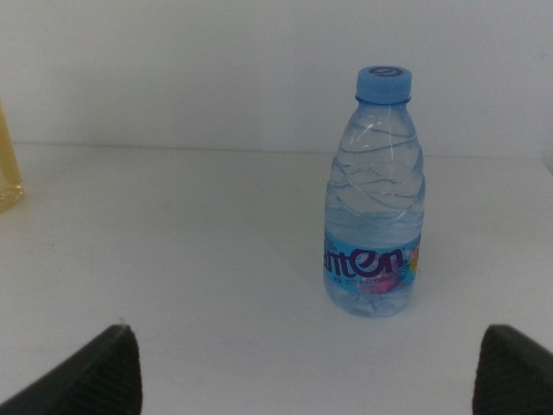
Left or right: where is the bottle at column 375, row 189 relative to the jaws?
Right.

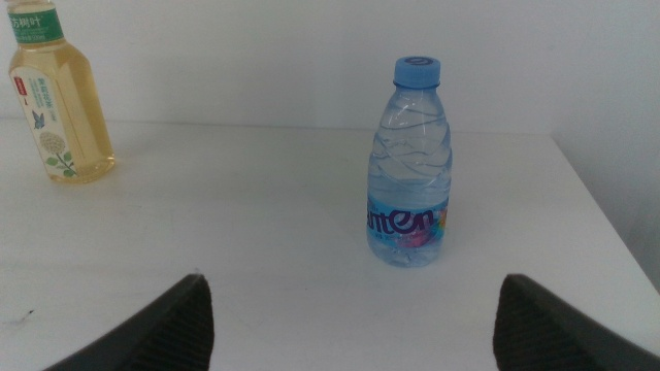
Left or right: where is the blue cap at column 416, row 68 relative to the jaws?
Right.

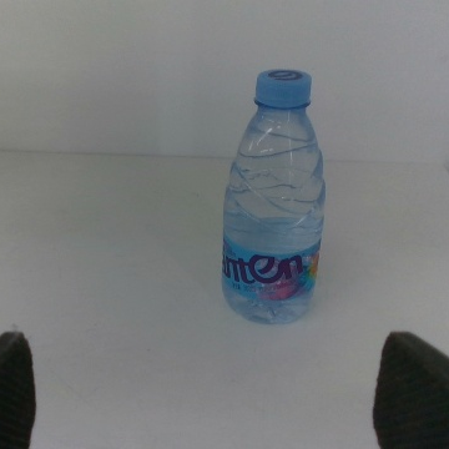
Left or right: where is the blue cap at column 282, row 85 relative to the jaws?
Right.

